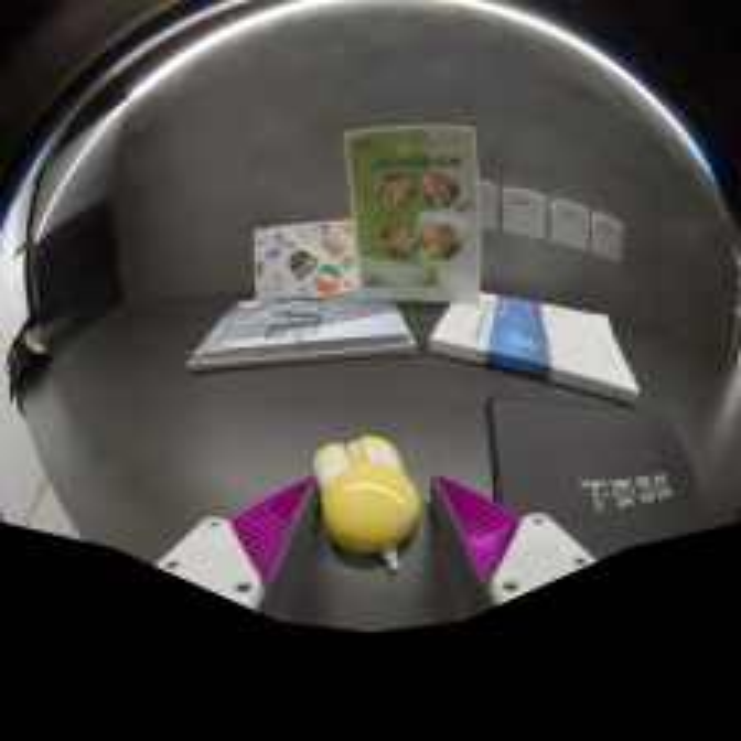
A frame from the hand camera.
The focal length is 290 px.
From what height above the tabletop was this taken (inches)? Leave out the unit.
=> 7.3
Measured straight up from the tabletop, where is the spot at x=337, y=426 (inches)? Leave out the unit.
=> 0.0
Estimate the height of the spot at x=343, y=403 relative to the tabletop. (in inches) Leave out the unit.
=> 0.0
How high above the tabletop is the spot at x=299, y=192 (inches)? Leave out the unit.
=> 8.5
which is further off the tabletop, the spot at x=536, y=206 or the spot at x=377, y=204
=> spot at x=536, y=206
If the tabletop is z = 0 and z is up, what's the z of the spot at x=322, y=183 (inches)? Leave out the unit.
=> 9.0
